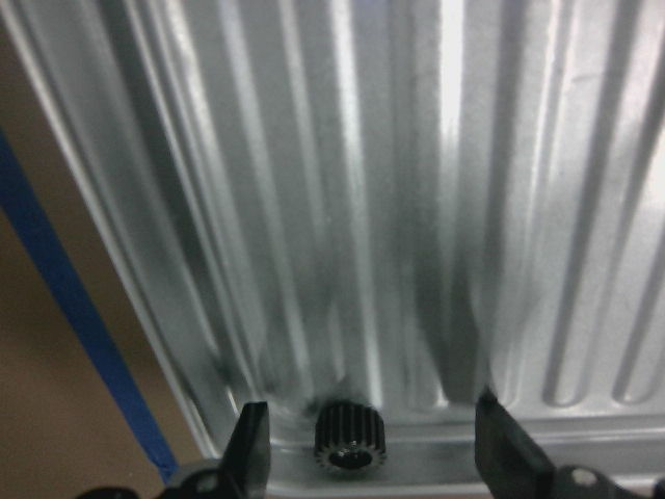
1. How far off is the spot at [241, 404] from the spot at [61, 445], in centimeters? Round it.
7
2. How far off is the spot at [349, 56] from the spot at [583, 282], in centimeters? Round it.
8
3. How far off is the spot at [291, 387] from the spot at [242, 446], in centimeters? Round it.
3
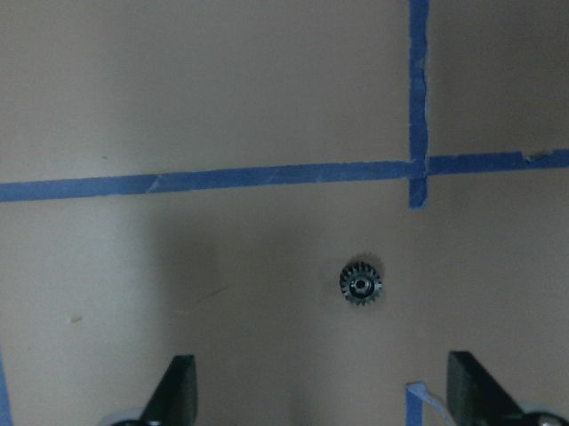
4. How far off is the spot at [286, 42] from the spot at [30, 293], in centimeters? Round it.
19
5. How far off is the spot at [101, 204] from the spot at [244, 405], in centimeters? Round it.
14
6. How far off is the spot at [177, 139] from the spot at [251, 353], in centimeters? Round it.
13
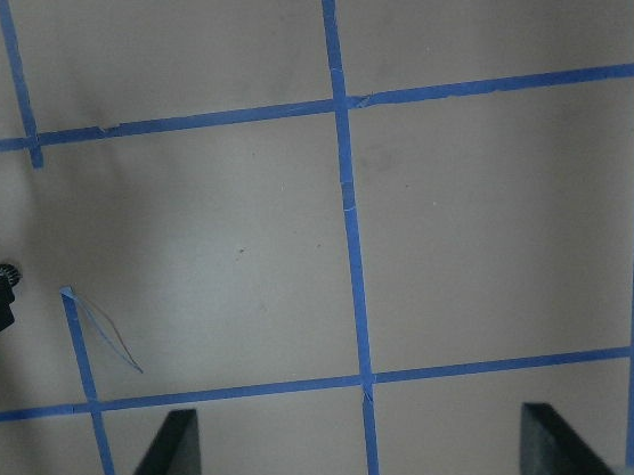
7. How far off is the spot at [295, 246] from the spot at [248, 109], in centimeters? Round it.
12
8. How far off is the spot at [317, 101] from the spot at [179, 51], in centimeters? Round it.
11
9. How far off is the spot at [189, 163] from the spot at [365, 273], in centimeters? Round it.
17
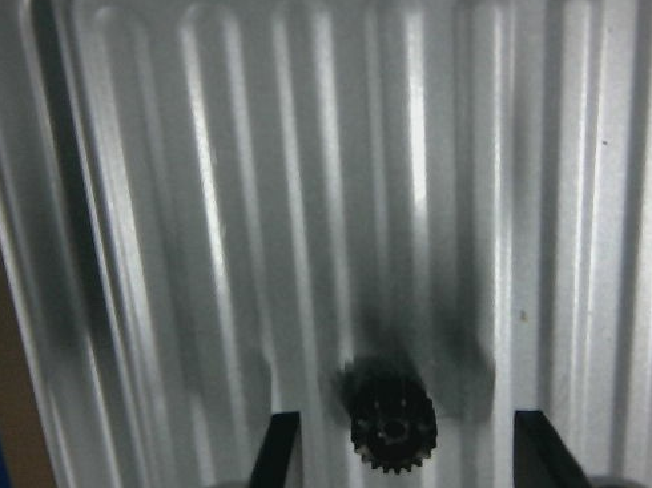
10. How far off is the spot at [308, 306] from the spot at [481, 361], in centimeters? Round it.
5
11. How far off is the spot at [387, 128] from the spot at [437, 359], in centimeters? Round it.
6
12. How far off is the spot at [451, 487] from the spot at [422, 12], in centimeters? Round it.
12
